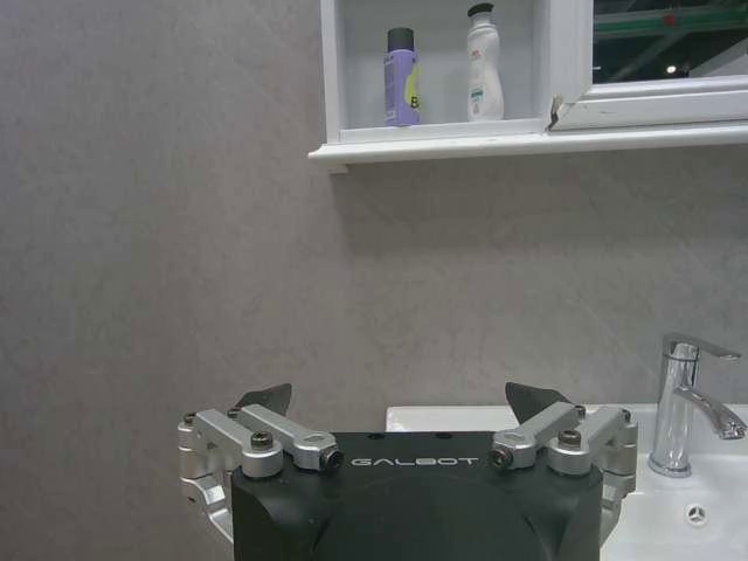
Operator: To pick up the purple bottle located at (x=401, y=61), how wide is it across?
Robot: 41 mm
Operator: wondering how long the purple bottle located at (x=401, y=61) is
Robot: 120 mm
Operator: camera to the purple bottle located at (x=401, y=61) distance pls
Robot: 566 mm
